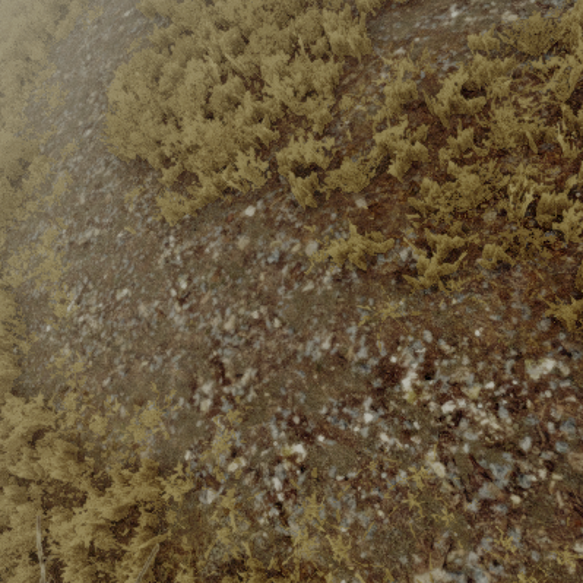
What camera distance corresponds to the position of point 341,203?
5.57 meters

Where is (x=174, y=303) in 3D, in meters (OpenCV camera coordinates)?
(-1.56, 0.14, 5.99)

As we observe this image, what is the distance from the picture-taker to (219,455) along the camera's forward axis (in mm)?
4970

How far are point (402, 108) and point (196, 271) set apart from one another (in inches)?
127

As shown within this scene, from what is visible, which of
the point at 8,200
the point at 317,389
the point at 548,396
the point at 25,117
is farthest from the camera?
the point at 25,117

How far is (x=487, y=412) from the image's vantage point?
13.9ft

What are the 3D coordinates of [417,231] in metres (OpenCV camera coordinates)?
(1.26, -0.64, 5.08)

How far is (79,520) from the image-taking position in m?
4.82

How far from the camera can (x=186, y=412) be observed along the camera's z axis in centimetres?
532

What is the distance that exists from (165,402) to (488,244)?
3.81 m

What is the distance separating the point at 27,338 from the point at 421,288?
229 inches

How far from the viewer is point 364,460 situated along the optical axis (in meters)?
4.44

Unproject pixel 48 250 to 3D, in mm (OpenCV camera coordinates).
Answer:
(-4124, -697, 7386)

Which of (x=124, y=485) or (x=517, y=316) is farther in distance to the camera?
(x=124, y=485)

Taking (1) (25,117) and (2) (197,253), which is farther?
(1) (25,117)

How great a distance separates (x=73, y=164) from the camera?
27.1 ft

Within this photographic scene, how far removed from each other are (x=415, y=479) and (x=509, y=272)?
2.02m

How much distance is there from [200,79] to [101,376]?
4783 millimetres

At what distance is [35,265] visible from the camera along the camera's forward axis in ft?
24.8

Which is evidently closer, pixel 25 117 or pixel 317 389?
pixel 317 389

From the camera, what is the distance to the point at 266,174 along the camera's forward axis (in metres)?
6.21

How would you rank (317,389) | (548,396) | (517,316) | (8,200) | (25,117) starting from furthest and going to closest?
(25,117) > (8,200) > (317,389) > (517,316) > (548,396)

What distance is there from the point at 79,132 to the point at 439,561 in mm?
8814
